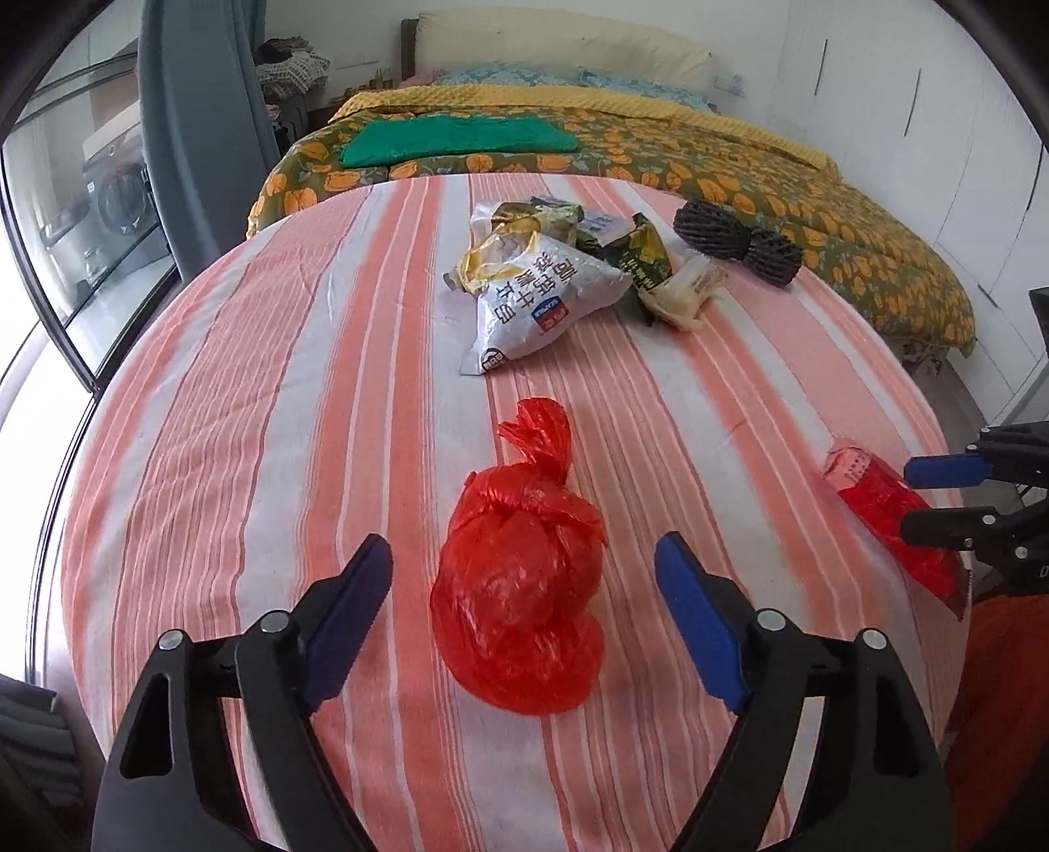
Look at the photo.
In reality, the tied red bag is 4.5 centimetres wide.
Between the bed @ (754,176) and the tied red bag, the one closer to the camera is the tied red bag.
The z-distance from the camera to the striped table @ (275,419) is 17.0 centimetres.
